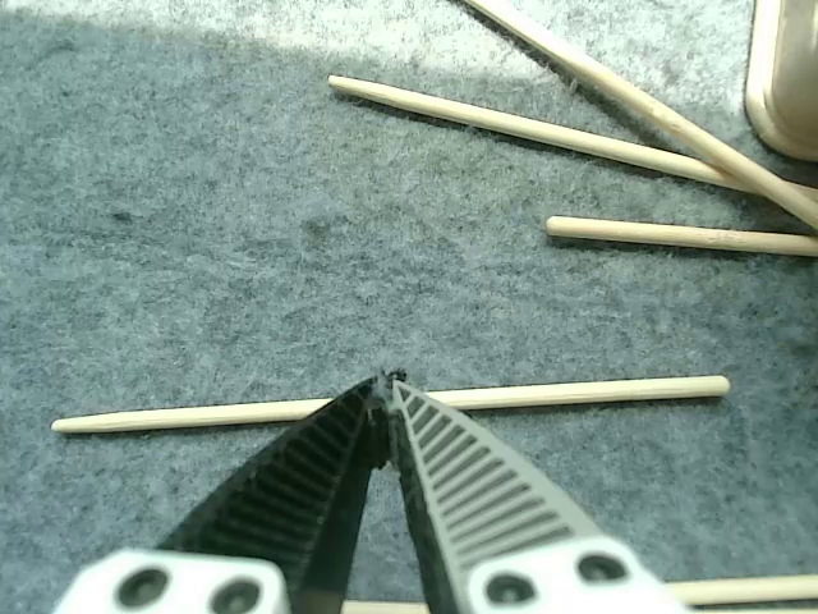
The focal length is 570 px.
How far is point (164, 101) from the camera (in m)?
0.188
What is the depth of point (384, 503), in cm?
16.3
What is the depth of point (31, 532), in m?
0.168
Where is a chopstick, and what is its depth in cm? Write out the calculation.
Position in the image: (483, 118)
Opposite edges: (329, 81), (734, 178)
Size in pixels = √((734 − 329)² + (178 − 81)²) = 416 px
Actual size ≈ 12.4 cm
Distance = focal length × actual size / size in pixels = 570 × 12.4 / 416 = 17.0 cm
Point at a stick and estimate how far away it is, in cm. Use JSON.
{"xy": [711, 384], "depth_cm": 15.9}
